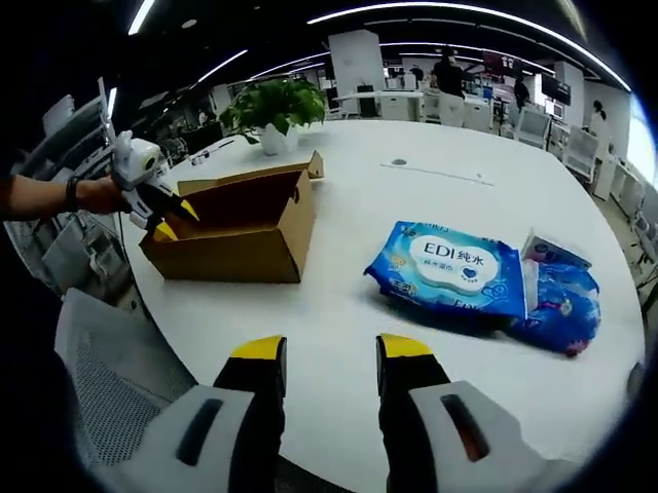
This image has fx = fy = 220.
Prompt: Tell me if point (349, 180) is nearer to the camera than 1000 mm.
Response: yes

Prompt: i need the depth for point (437, 280)
Response: ~197 mm

Prompt: For this photo, is point (186, 178) or point (215, 93) closer to the camera?
Response: point (186, 178)

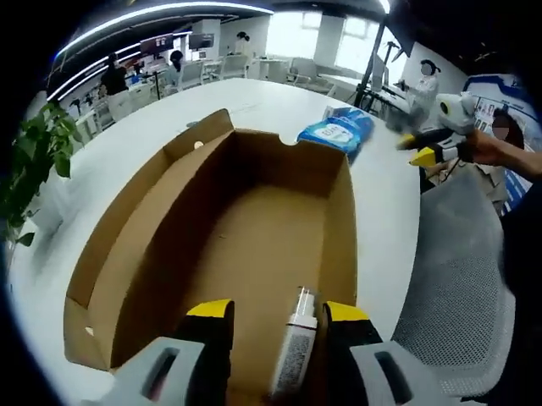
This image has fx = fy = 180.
Prompt: Tell me if point (306, 134) is nearer to the camera than 200 mm.
Response: no

Prompt: i need the depth for point (152, 338)
Response: ~102 mm

Prompt: For this photo, is point (377, 85) or point (385, 179) closer to the camera?
Response: point (385, 179)

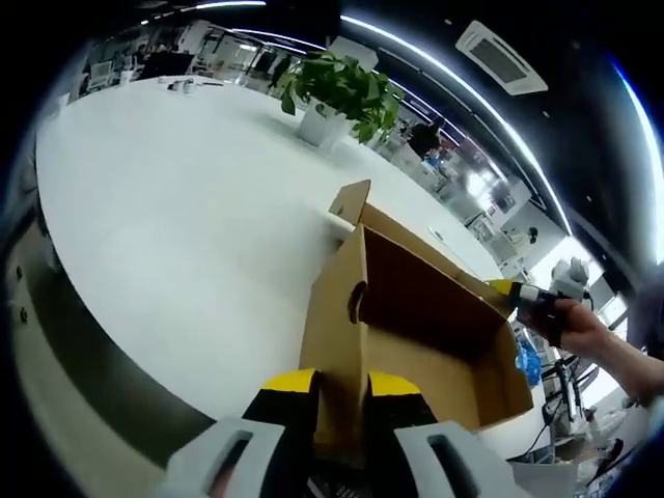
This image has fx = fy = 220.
Prompt: Tell me if point (206, 161) is nearer to the camera than 100 mm.
Response: no

Prompt: i need the depth for point (335, 289)
Response: ~154 mm

Prompt: For this photo, is point (463, 167) or point (326, 381) closer to the camera?
Response: point (326, 381)

